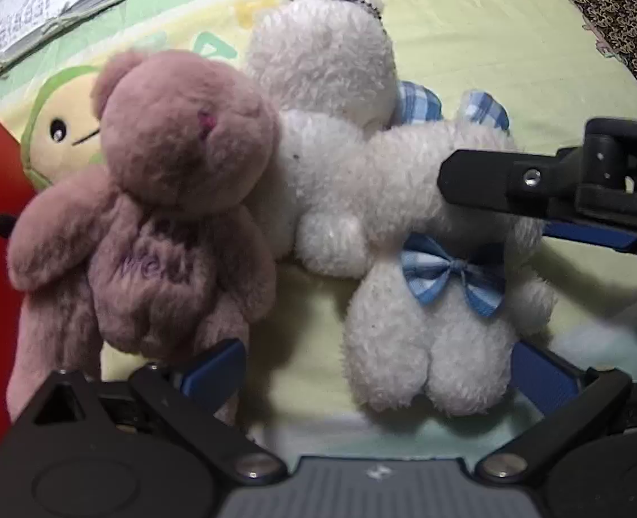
* **range to pixel x=189, y=517:** 49mm.
* **Euclidean distance pixel x=379, y=42 to pixel x=189, y=517:** 180mm.
* **sensor-to-pixel x=371, y=338 distance:** 151mm.
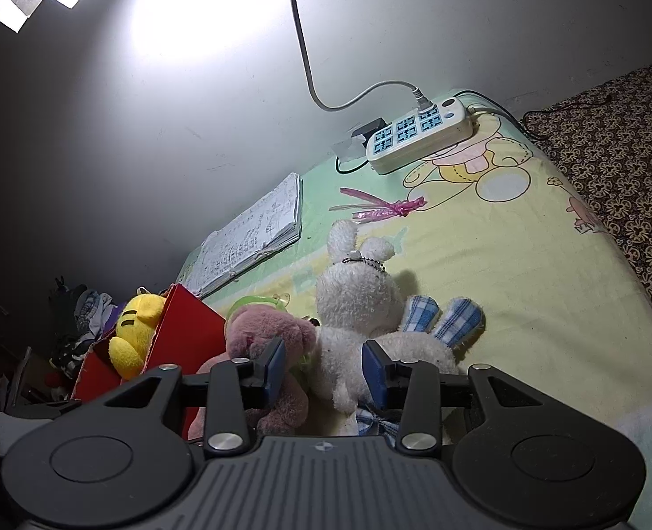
* **range to pixel x=476, y=496:** 39mm.
* **Euclidean distance pixel x=160, y=31 to pixel x=79, y=265:** 811mm.
* **sensor-to-pixel x=79, y=265 distance:** 887mm.
